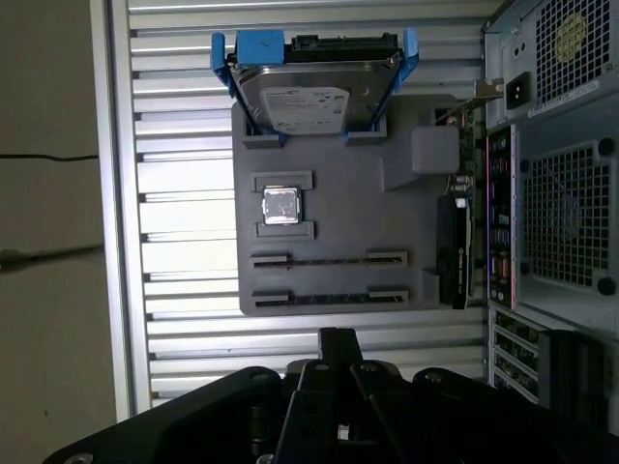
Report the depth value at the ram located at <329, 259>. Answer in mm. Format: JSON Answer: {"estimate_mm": 368}
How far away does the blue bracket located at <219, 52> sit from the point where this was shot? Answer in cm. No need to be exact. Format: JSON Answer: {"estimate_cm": 21}
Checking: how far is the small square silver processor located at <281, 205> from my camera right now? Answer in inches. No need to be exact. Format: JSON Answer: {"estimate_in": 14}
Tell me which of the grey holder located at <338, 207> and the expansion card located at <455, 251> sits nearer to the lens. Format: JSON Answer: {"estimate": "expansion card"}
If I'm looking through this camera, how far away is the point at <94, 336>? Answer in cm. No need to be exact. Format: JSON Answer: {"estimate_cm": 116}
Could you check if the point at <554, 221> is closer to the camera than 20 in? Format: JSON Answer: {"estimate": true}
